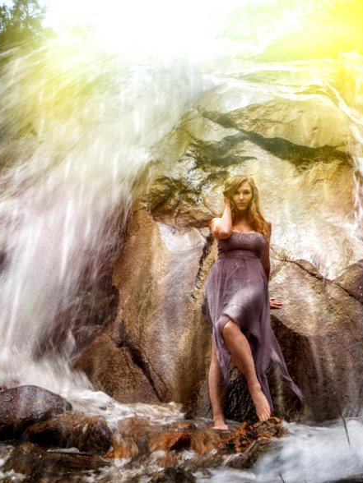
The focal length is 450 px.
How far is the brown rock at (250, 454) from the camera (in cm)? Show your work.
Edges: (233, 469), (274, 440)
Real span ~ 37.5 cm
Apparent span = sqrt((274 - 233)**2 + (469 - 440)**2) = 50 px
Depth = focal length * real span / apparent span = 450 * 37.5 / 50 = 337.5 cm
